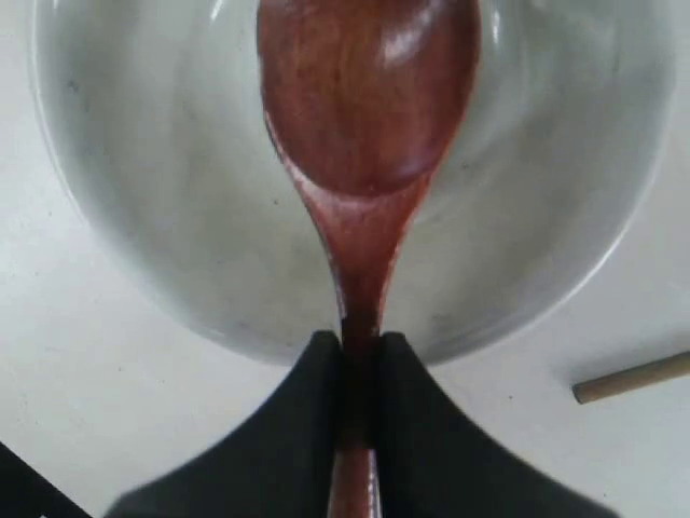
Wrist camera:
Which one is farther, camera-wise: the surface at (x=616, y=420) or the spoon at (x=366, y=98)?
That's the surface at (x=616, y=420).

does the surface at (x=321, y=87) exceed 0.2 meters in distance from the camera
nope

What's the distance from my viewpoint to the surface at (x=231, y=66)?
15.2 centimeters or so.

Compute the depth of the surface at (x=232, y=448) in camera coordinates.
7.0 centimeters from the camera.

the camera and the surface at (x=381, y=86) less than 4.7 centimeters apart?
nope

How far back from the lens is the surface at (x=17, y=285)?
Maybe 20.2 centimeters.

